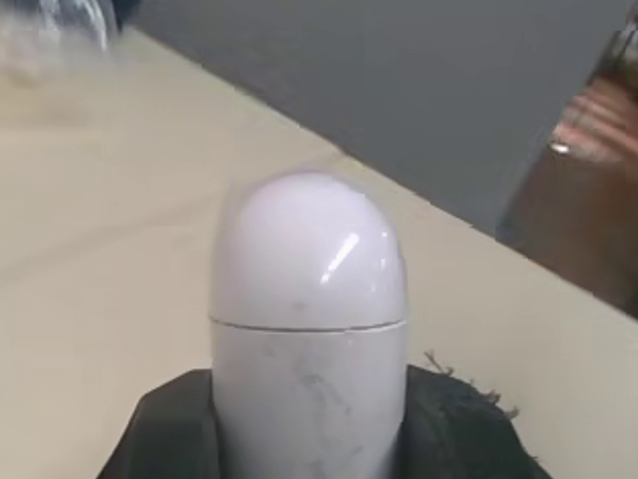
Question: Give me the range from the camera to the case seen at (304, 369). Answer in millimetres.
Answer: I'd say 74 mm.

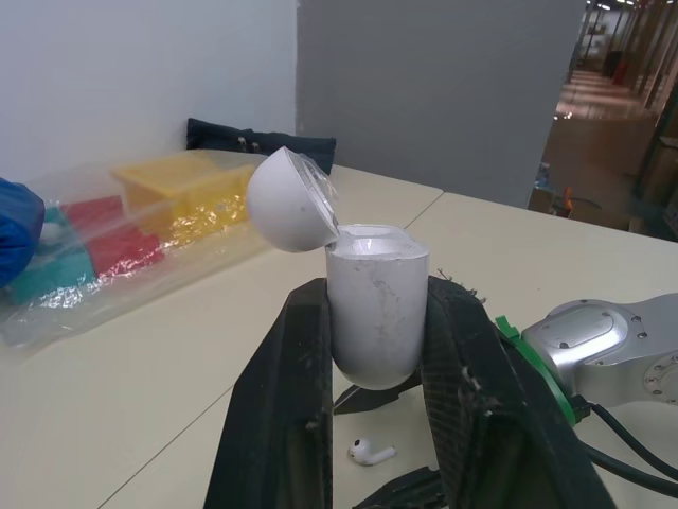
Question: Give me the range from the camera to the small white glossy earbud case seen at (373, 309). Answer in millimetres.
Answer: I'd say 77 mm.

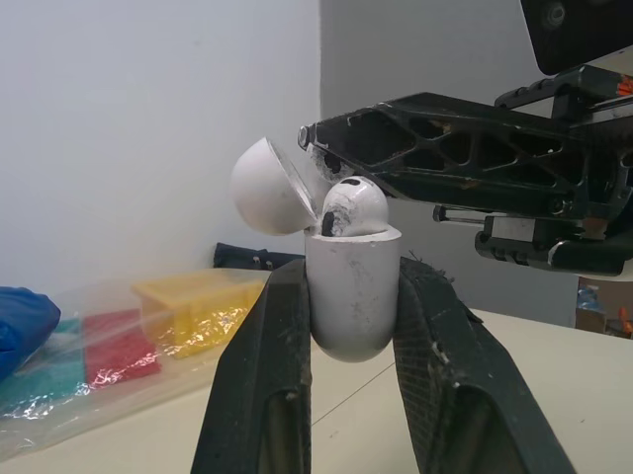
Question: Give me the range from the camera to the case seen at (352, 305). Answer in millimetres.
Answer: I'd say 77 mm.

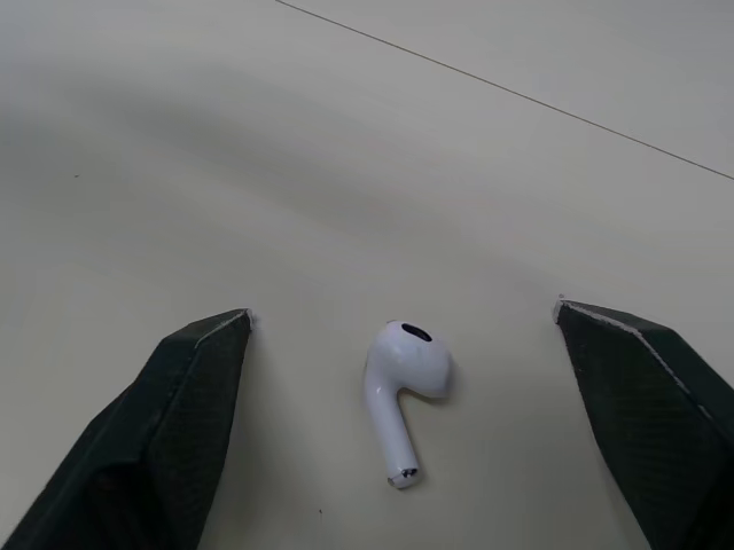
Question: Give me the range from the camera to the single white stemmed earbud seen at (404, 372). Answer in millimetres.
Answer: I'd say 97 mm.

